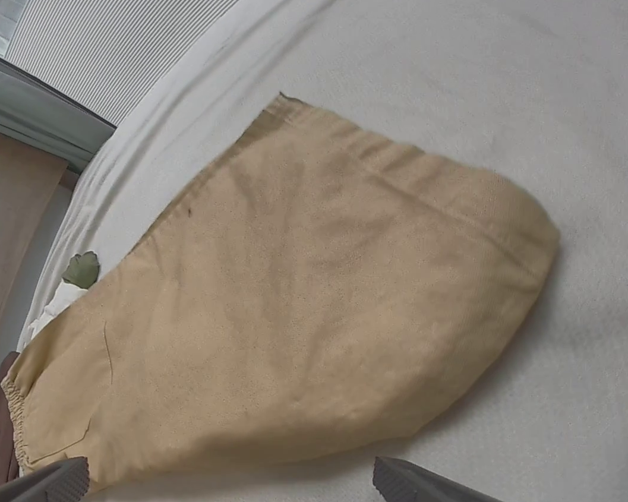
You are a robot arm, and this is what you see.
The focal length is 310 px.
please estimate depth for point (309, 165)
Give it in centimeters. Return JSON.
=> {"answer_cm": 18.8}
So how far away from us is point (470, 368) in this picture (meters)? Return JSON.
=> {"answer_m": 0.095}
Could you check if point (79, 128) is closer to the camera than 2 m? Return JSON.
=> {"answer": true}
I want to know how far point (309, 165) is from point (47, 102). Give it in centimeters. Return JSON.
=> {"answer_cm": 127.8}
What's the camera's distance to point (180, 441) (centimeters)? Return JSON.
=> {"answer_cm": 11.9}
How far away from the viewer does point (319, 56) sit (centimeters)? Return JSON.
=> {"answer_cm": 27.3}
